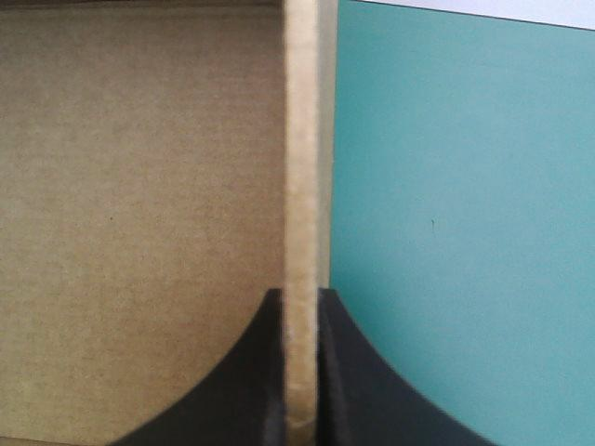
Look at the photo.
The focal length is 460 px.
depth at the teal-green cover located at 465,186	39.6 centimeters
